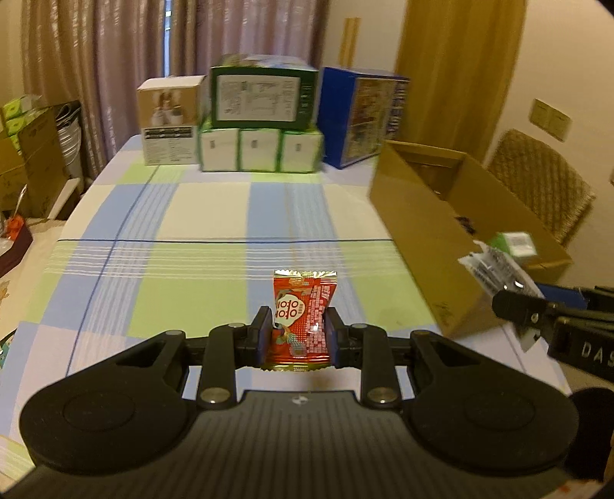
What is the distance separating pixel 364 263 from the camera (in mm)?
427

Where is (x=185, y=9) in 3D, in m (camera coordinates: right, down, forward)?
(-0.566, -1.157, 0.975)

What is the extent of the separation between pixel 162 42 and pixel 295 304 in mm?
1543

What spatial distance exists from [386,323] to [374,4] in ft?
3.306

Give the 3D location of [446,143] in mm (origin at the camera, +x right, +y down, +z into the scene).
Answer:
(523, -356, 882)

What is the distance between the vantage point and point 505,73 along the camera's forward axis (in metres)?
0.697

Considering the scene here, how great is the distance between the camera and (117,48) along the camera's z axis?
3.308 feet

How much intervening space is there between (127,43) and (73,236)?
131.2 cm

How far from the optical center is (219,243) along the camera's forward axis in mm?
423

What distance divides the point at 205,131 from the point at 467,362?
56.3cm

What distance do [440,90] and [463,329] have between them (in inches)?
30.34

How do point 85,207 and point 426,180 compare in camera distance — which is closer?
point 85,207

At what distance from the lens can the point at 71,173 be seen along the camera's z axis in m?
1.137

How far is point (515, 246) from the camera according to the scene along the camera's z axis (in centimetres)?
23.4

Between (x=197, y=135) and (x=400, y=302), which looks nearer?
(x=400, y=302)

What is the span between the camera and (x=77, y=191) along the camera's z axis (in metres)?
1.129

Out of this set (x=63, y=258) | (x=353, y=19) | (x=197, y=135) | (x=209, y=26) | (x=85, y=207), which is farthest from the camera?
(x=209, y=26)

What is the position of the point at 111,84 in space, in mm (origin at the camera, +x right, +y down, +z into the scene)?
(-1021, -868, 1130)

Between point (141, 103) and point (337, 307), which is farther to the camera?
point (141, 103)

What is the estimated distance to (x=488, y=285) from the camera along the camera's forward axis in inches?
6.58

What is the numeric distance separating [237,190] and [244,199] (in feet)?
0.110

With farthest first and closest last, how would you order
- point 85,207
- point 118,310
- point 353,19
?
1. point 353,19
2. point 85,207
3. point 118,310

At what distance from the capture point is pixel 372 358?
3.14 inches
